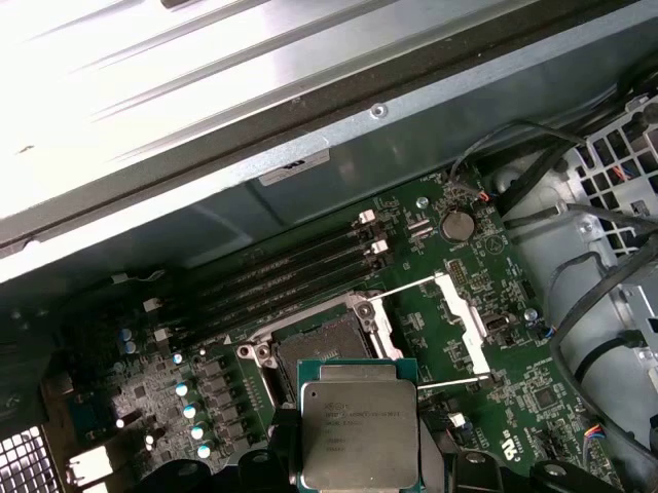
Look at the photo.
[request] Judging from the image, how far is the cpu cover at (465, 313) from the point at (574, 415)?
[reply] Straight line: 4.6 inches.
[request] What's the as-the-crow-flies distance from the point at (434, 248) to the point at (232, 210)?
[reply] Best guess: 5.6 inches.
[request] Let me know the depth of the cpu cover at (465, 313).
[reply] Depth: 8.6 inches.
